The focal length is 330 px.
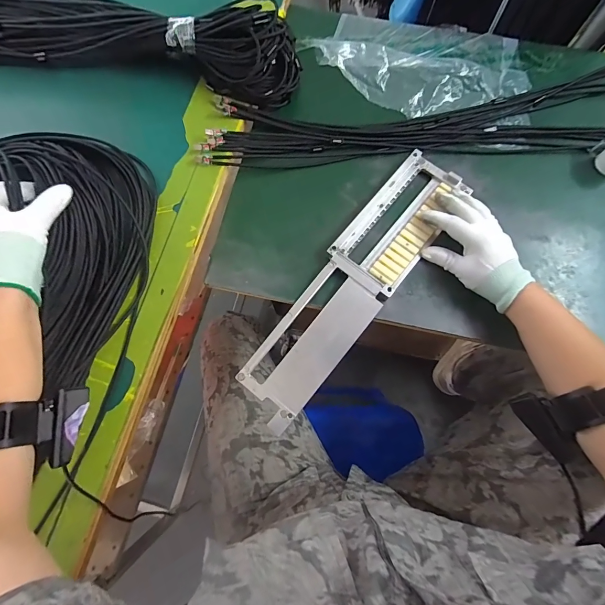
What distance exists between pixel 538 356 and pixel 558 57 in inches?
19.73

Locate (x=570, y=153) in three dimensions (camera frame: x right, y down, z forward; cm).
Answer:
(37.7, -21.0, 47.1)

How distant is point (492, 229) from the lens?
1.340 ft

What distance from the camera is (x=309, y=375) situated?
412 millimetres

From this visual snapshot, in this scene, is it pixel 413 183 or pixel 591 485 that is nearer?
pixel 591 485

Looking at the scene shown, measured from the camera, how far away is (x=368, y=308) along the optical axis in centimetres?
41.3

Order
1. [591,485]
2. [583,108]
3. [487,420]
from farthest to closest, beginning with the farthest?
[583,108]
[487,420]
[591,485]

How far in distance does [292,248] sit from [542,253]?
334 millimetres

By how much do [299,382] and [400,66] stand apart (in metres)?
0.491

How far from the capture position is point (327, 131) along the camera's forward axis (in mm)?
484

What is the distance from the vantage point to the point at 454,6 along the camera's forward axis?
0.711 meters

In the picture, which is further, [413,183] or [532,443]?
[413,183]

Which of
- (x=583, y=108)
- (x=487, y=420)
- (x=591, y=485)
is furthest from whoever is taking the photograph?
(x=583, y=108)

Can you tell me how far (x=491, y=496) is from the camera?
1.351 ft

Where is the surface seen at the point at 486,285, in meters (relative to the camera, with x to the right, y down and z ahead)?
(0.216, -0.020, 0.392)

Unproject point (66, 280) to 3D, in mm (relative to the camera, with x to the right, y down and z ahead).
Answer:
(-271, -25, 381)

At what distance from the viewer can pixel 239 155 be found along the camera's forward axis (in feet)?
1.558

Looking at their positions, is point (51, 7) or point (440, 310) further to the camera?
point (51, 7)

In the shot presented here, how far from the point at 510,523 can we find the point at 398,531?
21.0cm

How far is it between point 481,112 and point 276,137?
1.019ft

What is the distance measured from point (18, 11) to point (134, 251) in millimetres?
428

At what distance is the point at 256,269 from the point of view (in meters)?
0.434

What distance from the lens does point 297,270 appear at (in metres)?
0.435
